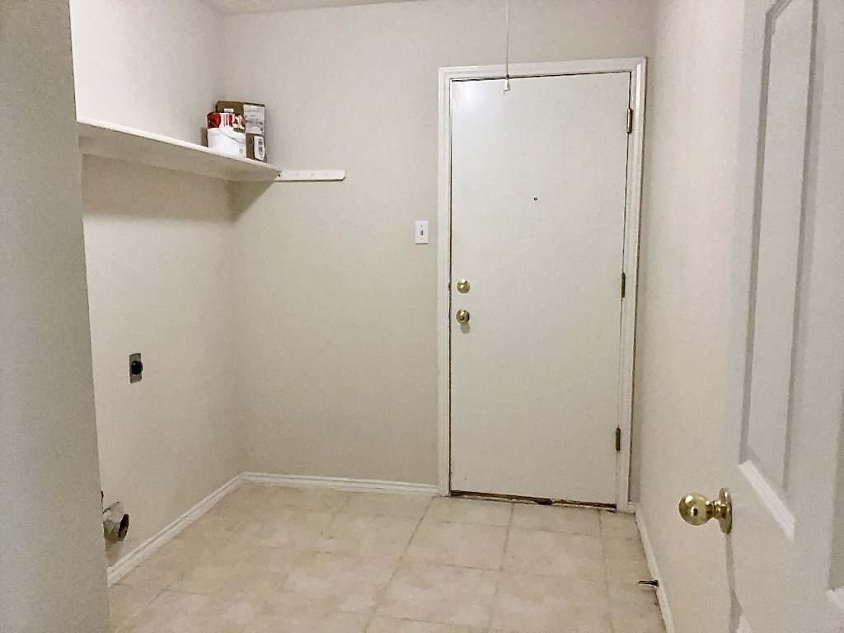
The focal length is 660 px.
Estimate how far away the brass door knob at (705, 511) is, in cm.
97.7
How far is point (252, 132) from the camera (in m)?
3.134
